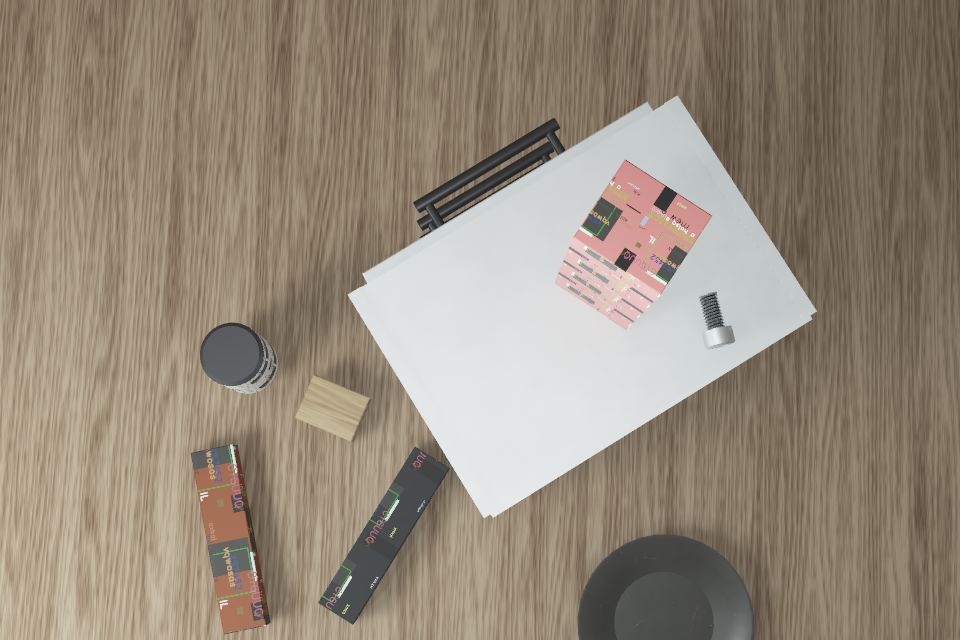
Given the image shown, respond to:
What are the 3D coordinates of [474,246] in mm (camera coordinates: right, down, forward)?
(-4, -60, 1186)

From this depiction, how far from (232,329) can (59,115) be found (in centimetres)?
36.1

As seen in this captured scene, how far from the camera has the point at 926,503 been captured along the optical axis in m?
1.600

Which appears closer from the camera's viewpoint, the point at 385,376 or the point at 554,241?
the point at 554,241

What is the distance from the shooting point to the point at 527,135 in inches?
48.94

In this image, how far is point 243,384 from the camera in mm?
1497

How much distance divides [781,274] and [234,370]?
591mm

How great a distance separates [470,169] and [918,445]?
672mm

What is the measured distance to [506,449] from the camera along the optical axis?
1167 millimetres

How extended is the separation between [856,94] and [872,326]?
26.7 cm

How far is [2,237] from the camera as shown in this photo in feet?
5.337

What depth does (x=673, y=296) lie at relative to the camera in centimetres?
118.3

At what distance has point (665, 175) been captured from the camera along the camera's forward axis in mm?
1195

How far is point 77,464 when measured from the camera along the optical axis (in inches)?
62.90

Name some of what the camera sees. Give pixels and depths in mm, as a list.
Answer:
- block [333,408]: 1573 mm
- can [238,358]: 1490 mm

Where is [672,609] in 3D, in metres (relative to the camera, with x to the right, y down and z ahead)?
(0.210, 0.316, 1.580)
